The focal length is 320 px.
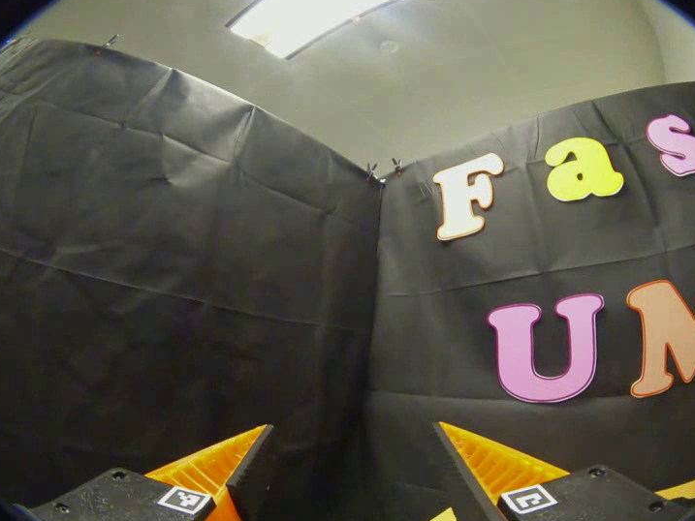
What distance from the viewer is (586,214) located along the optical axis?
615 mm

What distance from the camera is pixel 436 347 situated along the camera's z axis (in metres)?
0.849

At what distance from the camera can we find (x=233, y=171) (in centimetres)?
76.8

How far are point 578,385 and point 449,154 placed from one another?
3.193ft

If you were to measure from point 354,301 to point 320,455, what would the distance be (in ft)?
1.871

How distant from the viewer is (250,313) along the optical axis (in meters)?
0.708

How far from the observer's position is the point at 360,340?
38.50 inches

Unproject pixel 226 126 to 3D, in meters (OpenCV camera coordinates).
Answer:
(-0.357, -0.451, 0.778)

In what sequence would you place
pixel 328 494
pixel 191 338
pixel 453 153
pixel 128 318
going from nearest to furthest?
pixel 128 318 < pixel 191 338 < pixel 328 494 < pixel 453 153

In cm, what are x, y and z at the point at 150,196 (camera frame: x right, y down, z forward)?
(-44.1, -17.0, 57.7)

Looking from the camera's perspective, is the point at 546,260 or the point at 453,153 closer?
the point at 546,260

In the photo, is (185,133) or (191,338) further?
(185,133)

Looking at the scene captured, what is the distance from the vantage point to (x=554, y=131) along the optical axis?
28.68 inches

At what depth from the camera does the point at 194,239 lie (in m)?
0.644

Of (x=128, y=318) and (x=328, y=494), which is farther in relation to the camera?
(x=328, y=494)

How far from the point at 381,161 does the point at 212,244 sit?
1057 millimetres

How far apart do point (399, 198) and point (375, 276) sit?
1.227 feet

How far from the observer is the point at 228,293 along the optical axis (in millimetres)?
678

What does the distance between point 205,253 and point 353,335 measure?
547 mm

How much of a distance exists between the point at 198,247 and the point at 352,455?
2.825 feet

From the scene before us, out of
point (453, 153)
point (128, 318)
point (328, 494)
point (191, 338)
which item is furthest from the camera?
point (453, 153)

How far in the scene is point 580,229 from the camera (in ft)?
2.048

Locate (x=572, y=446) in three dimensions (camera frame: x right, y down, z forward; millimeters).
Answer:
(540, 501, 455)
